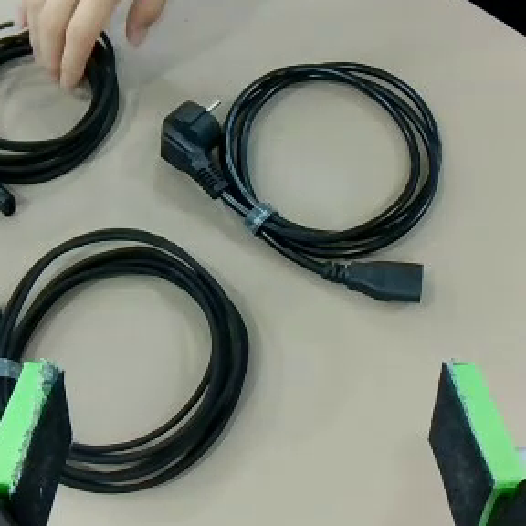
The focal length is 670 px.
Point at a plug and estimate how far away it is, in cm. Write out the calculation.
Pixel: (192, 132)
Edges: (187, 101), (195, 181)
Apparent span = sqrt((195 - 187)^2 + (181 - 101)^2) = 80 px
Actual span: about 5.4 cm
Distance = focal length * actual span / apparent span = 670 * 5.4 / 80 = 45.2 cm
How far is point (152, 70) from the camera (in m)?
0.49
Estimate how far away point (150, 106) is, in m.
0.47
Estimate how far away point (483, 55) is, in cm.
48.0
